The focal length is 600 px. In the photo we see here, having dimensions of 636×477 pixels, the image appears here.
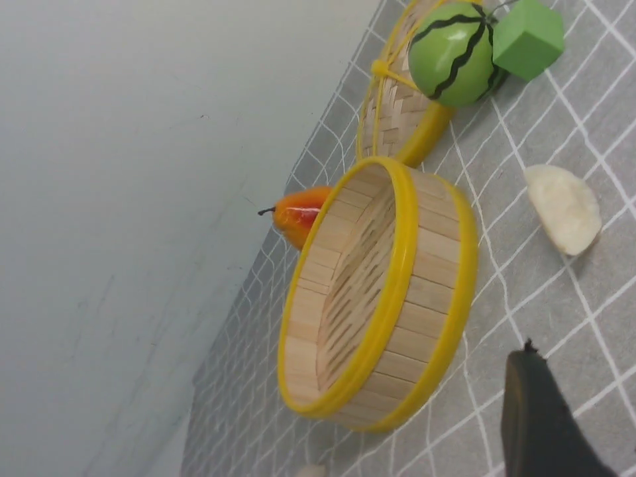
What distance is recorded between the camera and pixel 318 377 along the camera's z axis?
0.529 meters

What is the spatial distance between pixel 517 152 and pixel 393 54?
24.3cm

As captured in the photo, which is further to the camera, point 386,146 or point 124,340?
point 124,340

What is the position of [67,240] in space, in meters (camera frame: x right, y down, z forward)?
(-0.377, 0.003, 0.938)

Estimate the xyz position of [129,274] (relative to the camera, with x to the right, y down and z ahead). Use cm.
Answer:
(-30.2, 5.8, 99.1)

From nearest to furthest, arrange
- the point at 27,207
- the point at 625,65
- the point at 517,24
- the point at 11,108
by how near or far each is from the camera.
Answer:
the point at 625,65, the point at 517,24, the point at 11,108, the point at 27,207

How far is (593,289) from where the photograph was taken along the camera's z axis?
1.015ft

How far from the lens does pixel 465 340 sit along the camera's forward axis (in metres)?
0.401

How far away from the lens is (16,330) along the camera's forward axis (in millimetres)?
1038

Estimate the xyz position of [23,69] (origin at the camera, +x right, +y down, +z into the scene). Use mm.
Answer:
(-365, -210, 781)

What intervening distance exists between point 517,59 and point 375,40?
36.1 cm

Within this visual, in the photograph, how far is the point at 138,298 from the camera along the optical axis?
1025 mm

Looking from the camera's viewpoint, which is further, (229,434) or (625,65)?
(229,434)

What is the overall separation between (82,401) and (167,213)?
478mm

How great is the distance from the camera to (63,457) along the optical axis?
1.269 meters

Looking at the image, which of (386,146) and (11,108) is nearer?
(386,146)

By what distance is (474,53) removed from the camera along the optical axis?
0.429m

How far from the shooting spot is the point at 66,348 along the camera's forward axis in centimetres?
107.9

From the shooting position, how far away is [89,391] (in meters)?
1.154

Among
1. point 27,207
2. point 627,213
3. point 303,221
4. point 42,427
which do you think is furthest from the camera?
point 42,427

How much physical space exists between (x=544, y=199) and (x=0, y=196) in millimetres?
795

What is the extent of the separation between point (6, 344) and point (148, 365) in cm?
23.3

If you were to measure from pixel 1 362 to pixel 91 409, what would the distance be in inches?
7.61
